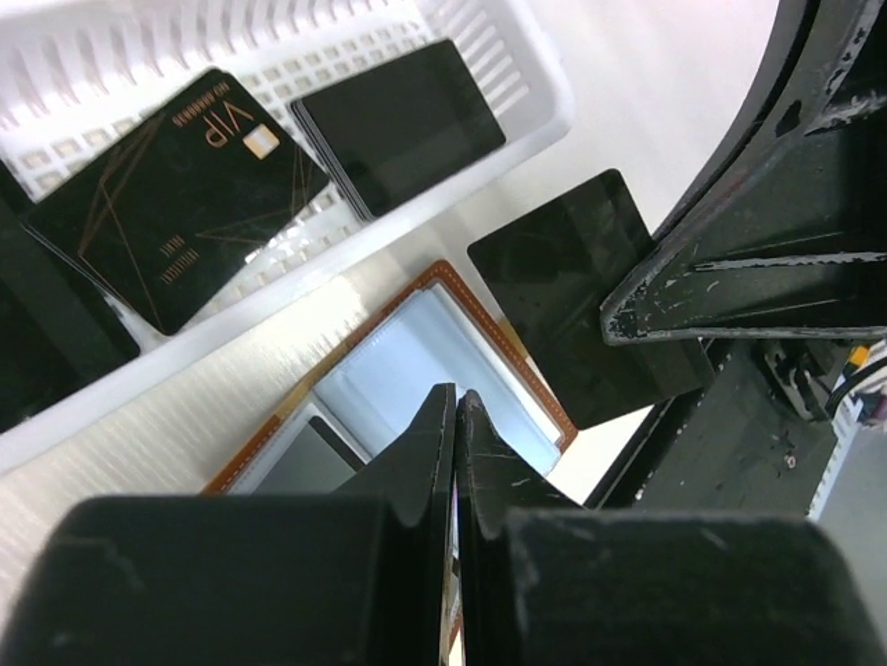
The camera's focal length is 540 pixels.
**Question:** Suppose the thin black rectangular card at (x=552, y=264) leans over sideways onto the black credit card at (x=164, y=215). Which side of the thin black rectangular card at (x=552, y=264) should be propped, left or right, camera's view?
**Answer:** Left

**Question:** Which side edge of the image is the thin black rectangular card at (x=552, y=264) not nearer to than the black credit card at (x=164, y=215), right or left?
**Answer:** Left

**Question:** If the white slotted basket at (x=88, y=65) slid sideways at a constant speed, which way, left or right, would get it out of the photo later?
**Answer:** Right

